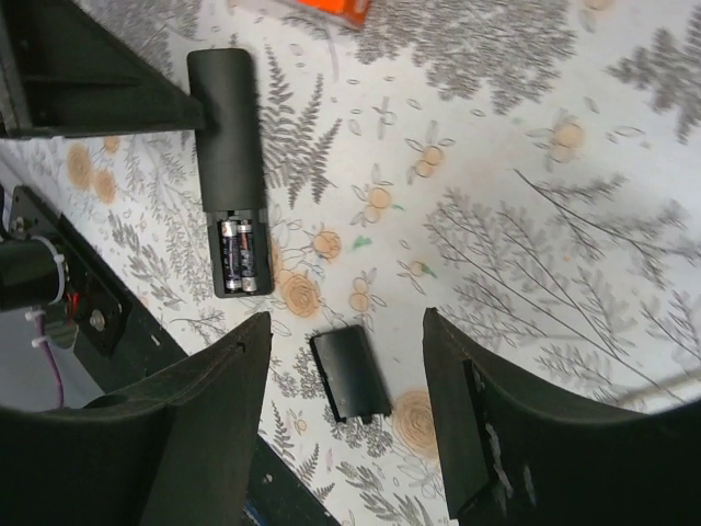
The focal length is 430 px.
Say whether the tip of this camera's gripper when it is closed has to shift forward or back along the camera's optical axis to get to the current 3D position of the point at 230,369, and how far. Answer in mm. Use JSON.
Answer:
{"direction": "back", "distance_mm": 52}

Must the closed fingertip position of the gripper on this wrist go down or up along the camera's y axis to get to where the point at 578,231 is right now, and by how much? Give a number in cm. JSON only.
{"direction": "up", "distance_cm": 3.5}

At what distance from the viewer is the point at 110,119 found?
211 millimetres

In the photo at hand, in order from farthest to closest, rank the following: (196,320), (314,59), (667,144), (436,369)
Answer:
(196,320)
(314,59)
(667,144)
(436,369)

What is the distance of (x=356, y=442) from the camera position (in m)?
0.268

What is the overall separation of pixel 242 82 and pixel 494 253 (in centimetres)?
17.5

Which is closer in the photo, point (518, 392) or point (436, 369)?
point (518, 392)

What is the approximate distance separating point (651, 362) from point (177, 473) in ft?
0.628

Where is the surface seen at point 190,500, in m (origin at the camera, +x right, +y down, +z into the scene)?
(-0.028, 0.041, 0.075)

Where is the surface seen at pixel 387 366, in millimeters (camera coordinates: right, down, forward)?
(21, 57, 247)

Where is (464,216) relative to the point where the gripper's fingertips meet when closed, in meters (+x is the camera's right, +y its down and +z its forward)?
(0.057, -0.044, 0.061)

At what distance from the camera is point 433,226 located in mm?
220

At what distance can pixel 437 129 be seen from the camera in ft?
0.690

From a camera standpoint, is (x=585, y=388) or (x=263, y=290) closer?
(x=585, y=388)

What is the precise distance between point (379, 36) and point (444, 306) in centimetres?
14.2

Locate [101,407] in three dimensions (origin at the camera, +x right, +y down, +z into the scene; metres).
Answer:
(-0.040, 0.022, 0.069)

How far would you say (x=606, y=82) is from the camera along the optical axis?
0.566ft

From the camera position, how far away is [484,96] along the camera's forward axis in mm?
197

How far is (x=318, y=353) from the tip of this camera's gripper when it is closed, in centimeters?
12.5

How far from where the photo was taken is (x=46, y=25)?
0.630ft

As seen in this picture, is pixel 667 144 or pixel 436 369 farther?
pixel 667 144

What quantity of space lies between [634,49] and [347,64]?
131 mm

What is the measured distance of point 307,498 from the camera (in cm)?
30.0

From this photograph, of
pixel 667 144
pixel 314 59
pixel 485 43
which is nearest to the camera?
pixel 667 144

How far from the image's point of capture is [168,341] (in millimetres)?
355

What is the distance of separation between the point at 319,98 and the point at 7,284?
1.022 ft

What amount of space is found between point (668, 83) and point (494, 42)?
0.232ft
